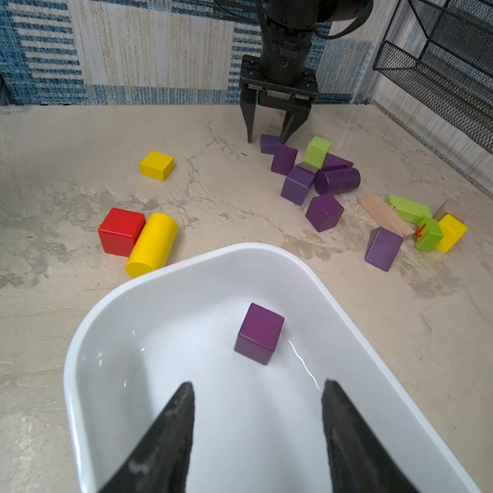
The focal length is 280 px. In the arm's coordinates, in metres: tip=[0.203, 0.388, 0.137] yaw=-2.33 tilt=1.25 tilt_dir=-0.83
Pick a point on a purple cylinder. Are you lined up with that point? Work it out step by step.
Purple cylinder: pixel (339, 180)
Spot straight below the gripper: (223, 465)
Gap right in the image ~ 0.125 m
Gap up in the image ~ 0.290 m
Image right, in the arm's axes = (cos(yaw), sin(yaw)) = (cos(-2.33), sin(-2.33)) = (-0.688, -0.725)
Image up, in the arm's axes = (-sin(yaw), cos(yaw)) = (0.725, -0.688)
Move = gap right * image right + gap up * image up = 0.125 * (-0.688, -0.725) + 0.290 * (0.725, -0.688) = (0.124, -0.290) m
New position = tip + move = (0.203, 0.388) + (0.124, -0.290) = (0.327, 0.098) m
Length of the move = sqrt(0.124**2 + (-0.290)**2) = 0.315 m
Lined up (within 0.02 m)? 0.315 >= 0.02, so no
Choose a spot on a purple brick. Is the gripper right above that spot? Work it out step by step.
Purple brick: pixel (262, 324)
Spot straight below the gripper: (223, 465)
Gap right in the image ~ 0.019 m
Gap up in the image ~ 0.079 m
Image right, in the arm's axes = (cos(yaw), sin(yaw)) = (cos(-2.33), sin(-2.33)) = (-0.688, -0.725)
Image up, in the arm's axes = (-sin(yaw), cos(yaw)) = (0.725, -0.688)
Move = gap right * image right + gap up * image up = 0.019 * (-0.688, -0.725) + 0.079 * (0.725, -0.688) = (0.044, -0.068) m
New position = tip + move = (0.203, 0.388) + (0.044, -0.068) = (0.247, 0.320) m
Length of the move = sqrt(0.044**2 + (-0.068)**2) = 0.081 m
Lined up (within 0.02 m)? 0.081 >= 0.02, so no
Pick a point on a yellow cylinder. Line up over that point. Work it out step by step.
Yellow cylinder: pixel (147, 259)
Spot straight below the gripper: (223, 465)
Gap right in the image ~ -0.079 m
Gap up in the image ~ 0.124 m
Image right, in the arm's axes = (cos(yaw), sin(yaw)) = (cos(-2.33), sin(-2.33)) = (-0.688, -0.725)
Image up, in the arm's axes = (-sin(yaw), cos(yaw)) = (0.725, -0.688)
Move = gap right * image right + gap up * image up = -0.079 * (-0.688, -0.725) + 0.124 * (0.725, -0.688) = (0.144, -0.028) m
New position = tip + move = (0.203, 0.388) + (0.144, -0.028) = (0.347, 0.360) m
Length of the move = sqrt(0.144**2 + (-0.028)**2) = 0.147 m
Lined up before the move (within 0.02 m)? 0.147 >= 0.02, so no
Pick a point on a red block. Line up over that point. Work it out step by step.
Red block: pixel (123, 224)
Spot straight below the gripper: (223, 465)
Gap right in the image ~ -0.108 m
Gap up in the image ~ 0.155 m
Image right, in the arm's axes = (cos(yaw), sin(yaw)) = (cos(-2.33), sin(-2.33)) = (-0.688, -0.725)
Image up, in the arm's axes = (-sin(yaw), cos(yaw)) = (0.725, -0.688)
Move = gap right * image right + gap up * image up = -0.108 * (-0.688, -0.725) + 0.155 * (0.725, -0.688) = (0.187, -0.028) m
New position = tip + move = (0.203, 0.388) + (0.187, -0.028) = (0.390, 0.360) m
Length of the move = sqrt(0.187**2 + (-0.028)**2) = 0.189 m
Lined up before the move (within 0.02 m)? 0.189 >= 0.02, so no
